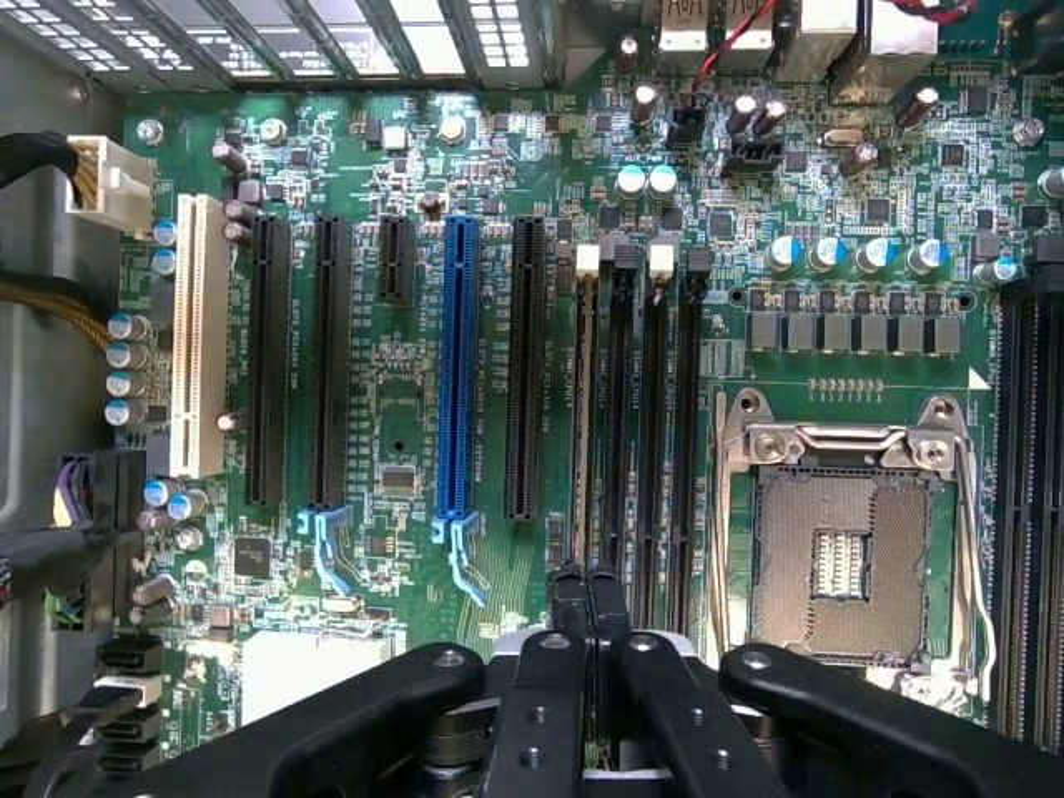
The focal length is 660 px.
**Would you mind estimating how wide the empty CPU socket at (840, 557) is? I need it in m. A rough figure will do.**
The empty CPU socket at (840, 557) has a width of 0.05 metres.

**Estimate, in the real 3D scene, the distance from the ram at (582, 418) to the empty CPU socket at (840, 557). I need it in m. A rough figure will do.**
The real-world distance between the ram at (582, 418) and the empty CPU socket at (840, 557) is approximately 0.09 metres.

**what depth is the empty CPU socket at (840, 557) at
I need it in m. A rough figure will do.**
Relative to the camera, the empty CPU socket at (840, 557) sits at a depth of 0.19 metres.

